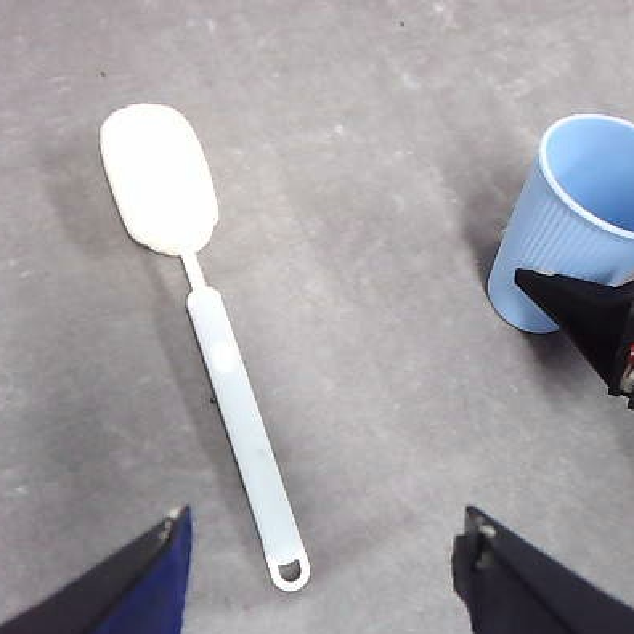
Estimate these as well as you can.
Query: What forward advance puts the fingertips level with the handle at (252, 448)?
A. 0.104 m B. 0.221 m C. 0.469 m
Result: B
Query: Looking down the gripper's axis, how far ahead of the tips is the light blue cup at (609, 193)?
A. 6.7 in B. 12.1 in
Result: B
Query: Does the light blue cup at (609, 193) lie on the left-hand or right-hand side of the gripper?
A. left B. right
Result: B
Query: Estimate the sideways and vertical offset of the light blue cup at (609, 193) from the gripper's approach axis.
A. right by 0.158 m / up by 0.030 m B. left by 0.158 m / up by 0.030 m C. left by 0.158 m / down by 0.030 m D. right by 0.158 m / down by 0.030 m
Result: A
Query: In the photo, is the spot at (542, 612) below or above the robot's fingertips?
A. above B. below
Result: B
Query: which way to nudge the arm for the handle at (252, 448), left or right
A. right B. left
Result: B
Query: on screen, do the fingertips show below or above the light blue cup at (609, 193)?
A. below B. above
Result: A
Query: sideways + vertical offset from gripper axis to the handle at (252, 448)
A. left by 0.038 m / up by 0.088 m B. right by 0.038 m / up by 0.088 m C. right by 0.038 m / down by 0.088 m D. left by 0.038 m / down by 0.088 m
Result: D
